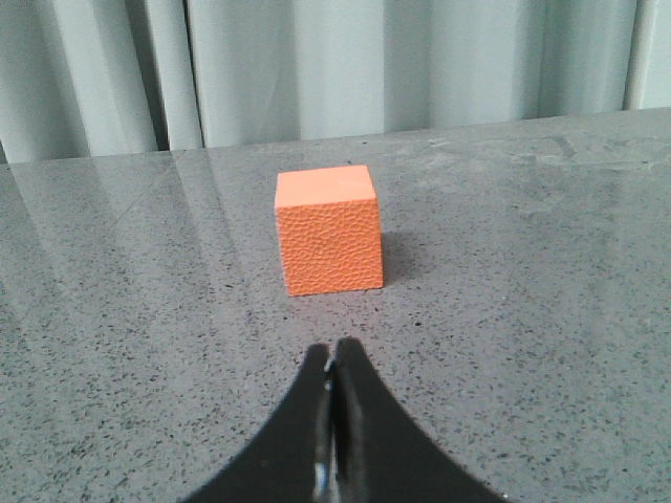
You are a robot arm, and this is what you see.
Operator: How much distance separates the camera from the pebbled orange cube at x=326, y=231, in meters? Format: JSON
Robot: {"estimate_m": 0.297}
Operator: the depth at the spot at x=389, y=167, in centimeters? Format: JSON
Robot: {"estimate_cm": 53.0}
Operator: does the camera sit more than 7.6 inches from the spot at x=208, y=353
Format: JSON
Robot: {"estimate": true}
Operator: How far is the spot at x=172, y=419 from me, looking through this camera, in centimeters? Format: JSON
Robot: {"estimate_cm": 23.0}
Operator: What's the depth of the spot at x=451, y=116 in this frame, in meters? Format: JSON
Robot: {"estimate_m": 0.661}
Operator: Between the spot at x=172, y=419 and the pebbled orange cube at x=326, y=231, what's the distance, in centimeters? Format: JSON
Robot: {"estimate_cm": 12.7}
